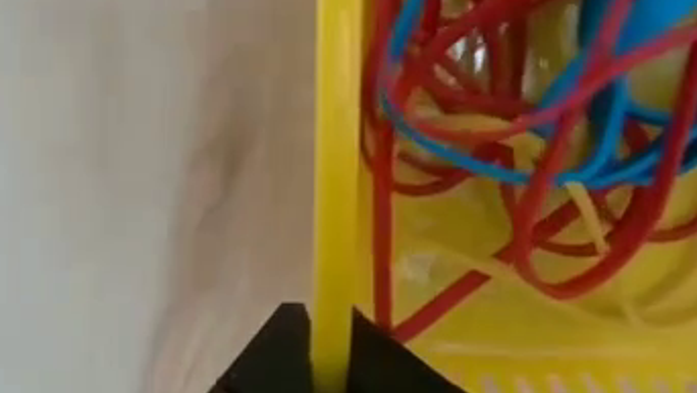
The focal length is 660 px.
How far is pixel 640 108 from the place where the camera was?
142mm

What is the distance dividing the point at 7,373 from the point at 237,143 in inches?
2.78

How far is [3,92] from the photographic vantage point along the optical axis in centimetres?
11.9

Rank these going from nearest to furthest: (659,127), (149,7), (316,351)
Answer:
(316,351)
(149,7)
(659,127)

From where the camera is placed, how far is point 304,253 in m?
0.134

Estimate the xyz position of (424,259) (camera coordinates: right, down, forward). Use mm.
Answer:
(16, 14, 147)

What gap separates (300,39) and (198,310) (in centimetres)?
5.8

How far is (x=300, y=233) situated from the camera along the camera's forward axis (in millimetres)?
133

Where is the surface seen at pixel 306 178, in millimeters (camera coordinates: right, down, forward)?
(-9, -4, 130)

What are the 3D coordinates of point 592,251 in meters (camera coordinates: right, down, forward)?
(0.052, 0.012, 0.152)

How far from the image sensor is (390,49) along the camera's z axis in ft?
0.410

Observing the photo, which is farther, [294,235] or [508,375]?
[508,375]

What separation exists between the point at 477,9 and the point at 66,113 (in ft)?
0.264

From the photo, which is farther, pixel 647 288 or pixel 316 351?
pixel 647 288

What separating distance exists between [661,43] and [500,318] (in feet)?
0.216

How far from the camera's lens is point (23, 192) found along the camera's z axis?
123 millimetres

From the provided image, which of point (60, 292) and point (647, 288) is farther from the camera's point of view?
point (647, 288)

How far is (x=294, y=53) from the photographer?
0.124 m

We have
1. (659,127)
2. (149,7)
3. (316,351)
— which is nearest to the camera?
(316,351)

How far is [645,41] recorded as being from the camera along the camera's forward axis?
5.01 inches

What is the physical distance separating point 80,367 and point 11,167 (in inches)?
1.76

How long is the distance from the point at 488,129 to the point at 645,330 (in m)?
0.071

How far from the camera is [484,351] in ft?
0.517
